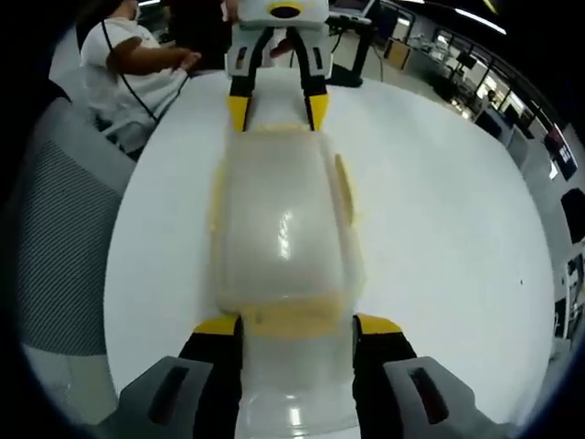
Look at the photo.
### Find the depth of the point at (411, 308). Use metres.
I'd say 0.135 m.

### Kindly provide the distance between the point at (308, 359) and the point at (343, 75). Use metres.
roughly 0.411 m

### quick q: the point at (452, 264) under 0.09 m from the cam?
No

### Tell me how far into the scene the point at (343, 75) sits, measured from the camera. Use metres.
The depth is 0.271 m.

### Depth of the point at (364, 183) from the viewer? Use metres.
That's 0.185 m.

